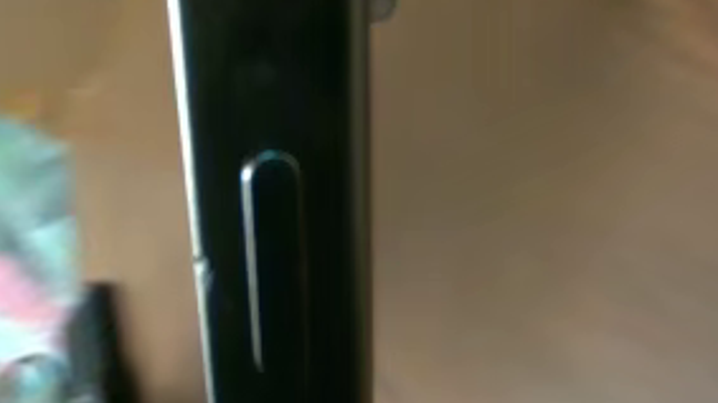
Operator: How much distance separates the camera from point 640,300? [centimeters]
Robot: 29.6 cm, roughly.
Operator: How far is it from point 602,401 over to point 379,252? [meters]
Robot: I'd say 0.150 m.
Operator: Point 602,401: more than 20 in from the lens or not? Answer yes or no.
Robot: no
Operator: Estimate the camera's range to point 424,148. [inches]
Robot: Roughly 16.4 in.
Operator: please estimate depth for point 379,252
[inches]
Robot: 16.3 in or so.
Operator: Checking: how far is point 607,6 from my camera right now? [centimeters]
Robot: 35.6 cm or so.
